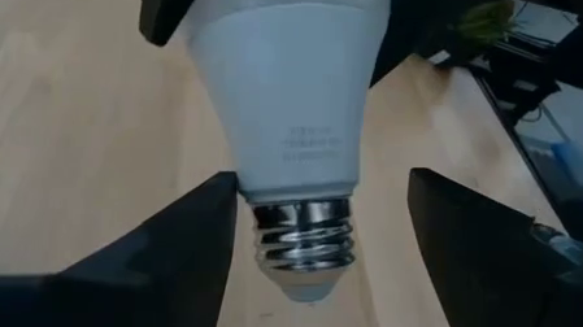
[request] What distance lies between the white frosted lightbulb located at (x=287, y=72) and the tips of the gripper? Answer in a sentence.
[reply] The gap between the jaw tips and the white frosted lightbulb located at (x=287, y=72) is about 3.3 centimetres.
